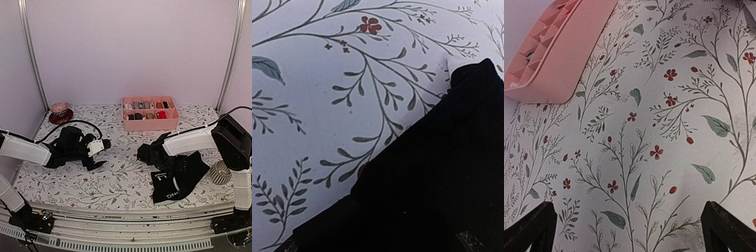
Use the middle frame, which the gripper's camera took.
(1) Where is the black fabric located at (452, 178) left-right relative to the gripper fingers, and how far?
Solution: right: 44 millimeters
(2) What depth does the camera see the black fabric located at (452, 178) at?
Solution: 121 millimeters
